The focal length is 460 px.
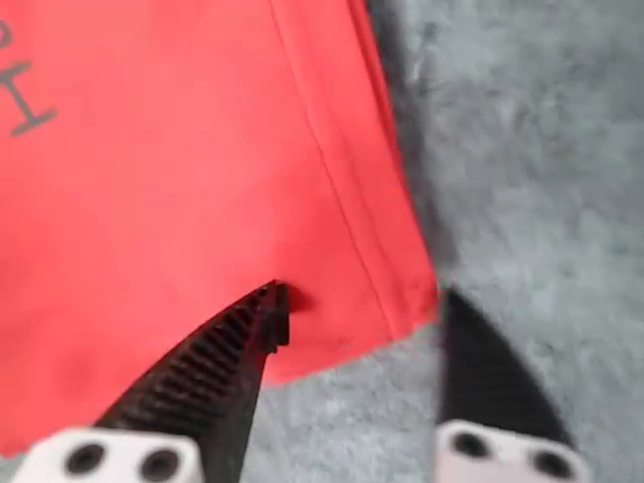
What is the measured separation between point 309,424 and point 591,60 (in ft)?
0.485

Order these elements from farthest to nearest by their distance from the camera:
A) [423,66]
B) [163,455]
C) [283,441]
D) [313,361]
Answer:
[283,441] → [313,361] → [423,66] → [163,455]

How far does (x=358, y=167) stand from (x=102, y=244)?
8.3 cm

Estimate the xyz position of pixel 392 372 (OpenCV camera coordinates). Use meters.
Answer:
(0.027, 0.048, 0.159)

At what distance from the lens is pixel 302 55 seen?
0.399ft

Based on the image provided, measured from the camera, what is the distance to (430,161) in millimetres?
135

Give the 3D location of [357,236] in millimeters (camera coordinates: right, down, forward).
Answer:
(12, 1, 132)

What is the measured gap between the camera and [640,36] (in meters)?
0.119

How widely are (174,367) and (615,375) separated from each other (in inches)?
5.52

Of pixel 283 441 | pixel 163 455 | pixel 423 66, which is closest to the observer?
pixel 163 455

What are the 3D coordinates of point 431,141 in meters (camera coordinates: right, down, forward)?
(0.033, -0.027, 0.133)

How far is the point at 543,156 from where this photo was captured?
13.1cm

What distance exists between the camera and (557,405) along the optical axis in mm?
156

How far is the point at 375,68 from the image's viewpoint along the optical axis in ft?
0.409

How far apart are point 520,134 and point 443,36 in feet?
0.114

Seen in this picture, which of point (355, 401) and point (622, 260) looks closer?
point (622, 260)

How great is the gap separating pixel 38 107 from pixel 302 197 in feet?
0.266

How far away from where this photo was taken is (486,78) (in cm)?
12.6

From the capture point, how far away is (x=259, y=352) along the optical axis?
11.4 cm

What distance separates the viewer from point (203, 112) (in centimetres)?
12.9

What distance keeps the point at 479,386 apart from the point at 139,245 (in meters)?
0.105

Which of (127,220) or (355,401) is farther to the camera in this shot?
(355,401)

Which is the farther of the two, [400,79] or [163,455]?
[400,79]
